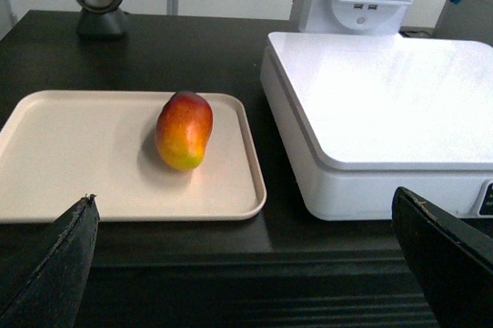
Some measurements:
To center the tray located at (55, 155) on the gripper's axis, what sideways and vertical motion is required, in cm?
left: 18.6, down: 18.2
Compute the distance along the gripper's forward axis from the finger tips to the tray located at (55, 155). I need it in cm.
26.6
